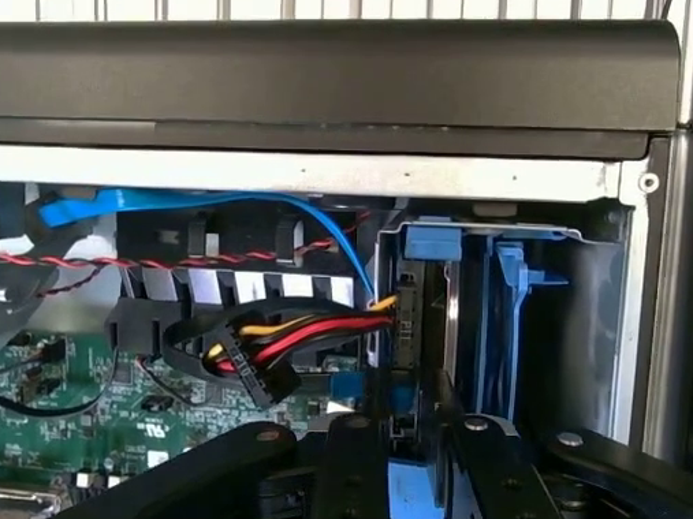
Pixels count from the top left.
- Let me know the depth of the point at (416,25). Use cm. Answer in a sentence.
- From where the picture was taken, the point at (416,25) is about 14cm away.
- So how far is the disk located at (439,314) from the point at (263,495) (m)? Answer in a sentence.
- The distance from the disk located at (439,314) to the point at (263,495) is 0.09m.
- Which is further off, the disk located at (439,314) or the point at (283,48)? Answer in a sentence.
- Of the disk located at (439,314) and the point at (283,48), the more distant from the viewpoint is the disk located at (439,314).
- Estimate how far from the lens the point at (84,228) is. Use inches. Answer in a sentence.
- In this image, the depth of the point at (84,228) is roughly 9in.
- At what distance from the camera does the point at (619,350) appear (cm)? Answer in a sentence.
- The z-distance from the camera to the point at (619,350) is 15cm.
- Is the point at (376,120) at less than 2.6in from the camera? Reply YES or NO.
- NO.
